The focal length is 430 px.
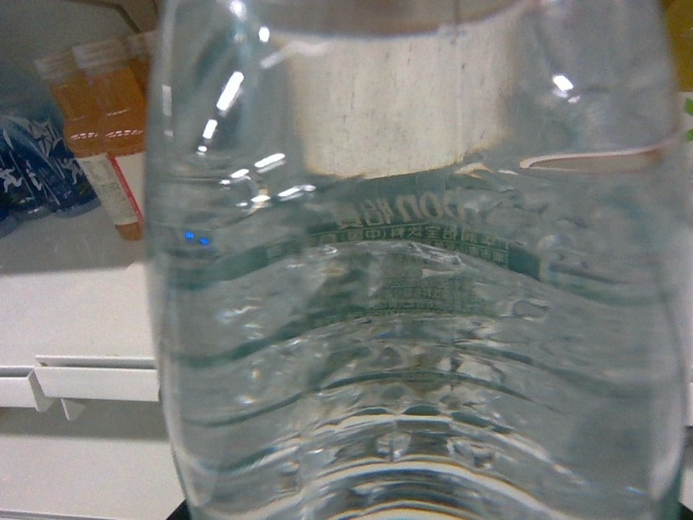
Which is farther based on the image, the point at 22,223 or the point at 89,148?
the point at 22,223

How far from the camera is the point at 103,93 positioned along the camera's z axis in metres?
0.41

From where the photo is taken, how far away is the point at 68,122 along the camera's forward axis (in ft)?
1.44

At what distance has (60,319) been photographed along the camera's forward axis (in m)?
0.41

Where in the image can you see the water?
(422, 326)

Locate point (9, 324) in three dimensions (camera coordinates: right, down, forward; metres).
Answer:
(-0.337, 0.054, 0.419)

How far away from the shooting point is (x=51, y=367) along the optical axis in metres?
0.34

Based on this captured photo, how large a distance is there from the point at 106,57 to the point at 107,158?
98 millimetres

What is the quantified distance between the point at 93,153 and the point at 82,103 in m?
0.05

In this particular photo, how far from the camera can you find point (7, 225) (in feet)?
2.01

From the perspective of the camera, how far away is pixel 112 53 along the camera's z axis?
0.40 meters

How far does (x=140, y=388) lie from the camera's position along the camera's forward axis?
0.33m

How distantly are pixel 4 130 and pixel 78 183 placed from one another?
0.10 metres

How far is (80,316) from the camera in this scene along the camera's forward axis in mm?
399

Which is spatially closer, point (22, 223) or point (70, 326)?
point (70, 326)

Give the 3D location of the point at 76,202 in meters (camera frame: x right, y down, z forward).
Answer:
(-0.395, -0.095, 0.609)

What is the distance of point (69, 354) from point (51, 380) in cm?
2.7
